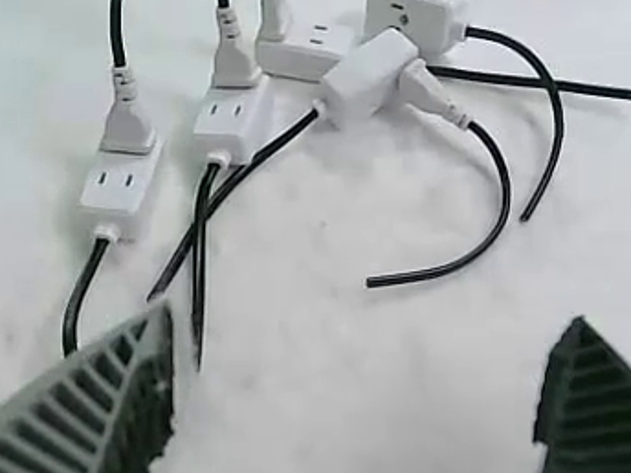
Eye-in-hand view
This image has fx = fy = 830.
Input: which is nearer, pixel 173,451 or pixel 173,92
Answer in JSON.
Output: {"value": "pixel 173,451"}
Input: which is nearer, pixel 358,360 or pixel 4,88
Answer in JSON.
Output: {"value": "pixel 358,360"}
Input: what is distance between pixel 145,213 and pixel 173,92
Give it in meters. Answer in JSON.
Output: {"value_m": 0.076}
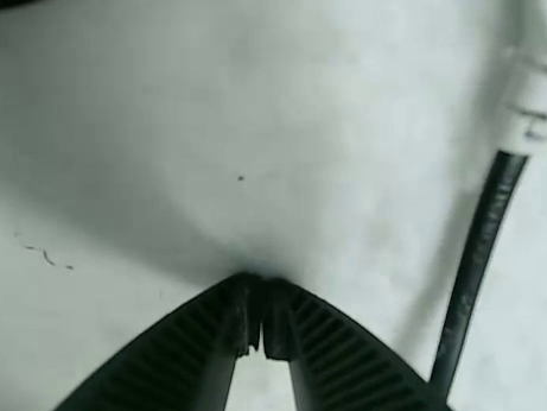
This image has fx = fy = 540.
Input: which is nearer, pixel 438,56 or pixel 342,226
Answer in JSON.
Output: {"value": "pixel 438,56"}
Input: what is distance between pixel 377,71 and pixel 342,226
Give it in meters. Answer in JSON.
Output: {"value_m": 0.047}
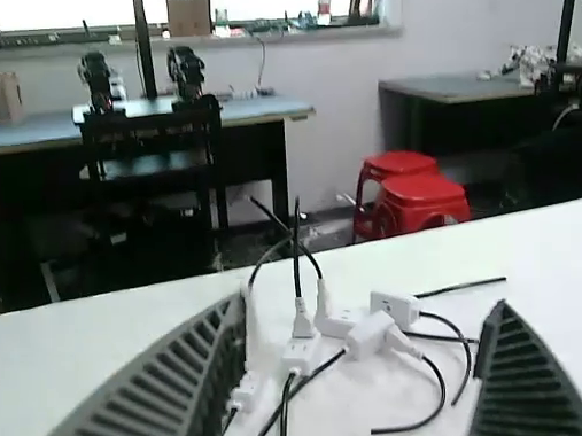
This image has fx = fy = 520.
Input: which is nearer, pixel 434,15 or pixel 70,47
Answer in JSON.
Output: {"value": "pixel 70,47"}
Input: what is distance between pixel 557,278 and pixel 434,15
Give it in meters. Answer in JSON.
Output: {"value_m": 1.764}
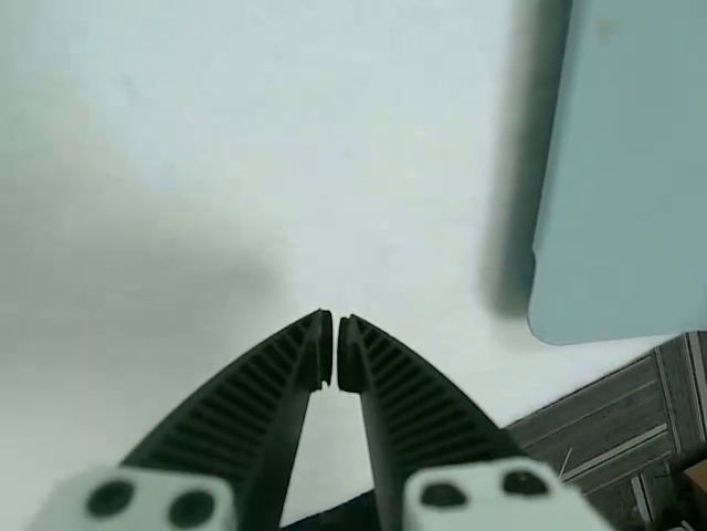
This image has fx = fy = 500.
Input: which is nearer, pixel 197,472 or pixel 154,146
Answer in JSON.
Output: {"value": "pixel 197,472"}
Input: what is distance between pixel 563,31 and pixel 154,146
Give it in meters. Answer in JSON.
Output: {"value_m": 0.121}
